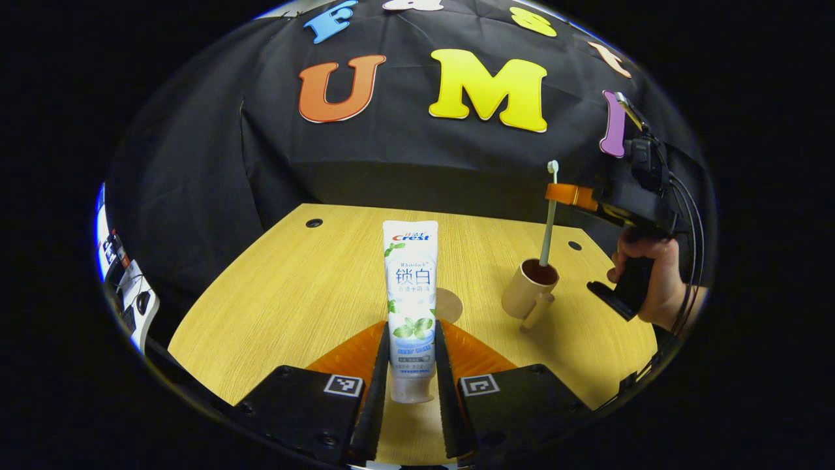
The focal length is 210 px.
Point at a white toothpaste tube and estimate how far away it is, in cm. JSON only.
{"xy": [411, 281], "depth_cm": 12.1}
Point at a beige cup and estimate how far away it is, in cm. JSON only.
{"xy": [529, 288], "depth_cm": 25.8}
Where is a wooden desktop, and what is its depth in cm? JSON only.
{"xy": [293, 294], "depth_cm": 30.4}
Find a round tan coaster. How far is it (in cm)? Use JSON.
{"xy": [451, 304], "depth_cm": 31.8}
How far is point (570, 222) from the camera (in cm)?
62.3
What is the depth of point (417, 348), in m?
0.111
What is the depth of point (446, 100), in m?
0.446
